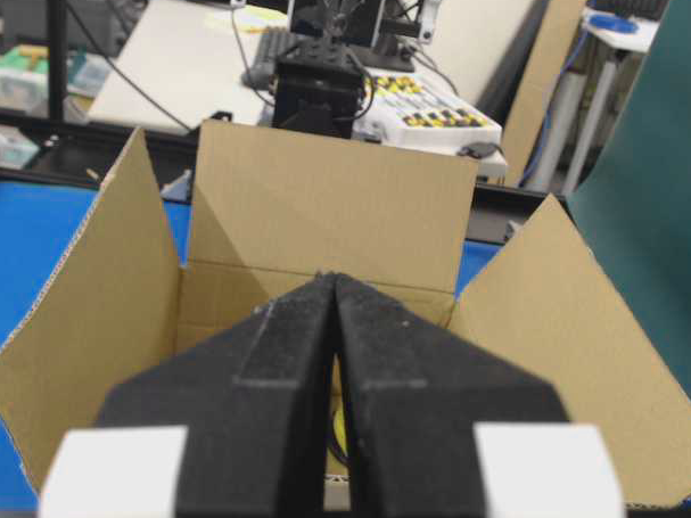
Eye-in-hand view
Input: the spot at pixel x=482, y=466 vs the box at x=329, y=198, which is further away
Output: the box at x=329, y=198
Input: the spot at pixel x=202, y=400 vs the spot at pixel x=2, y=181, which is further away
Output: the spot at pixel x=2, y=181
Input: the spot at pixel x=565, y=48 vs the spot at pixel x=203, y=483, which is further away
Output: the spot at pixel x=565, y=48
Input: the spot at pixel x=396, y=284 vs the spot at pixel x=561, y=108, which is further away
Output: the spot at pixel x=561, y=108
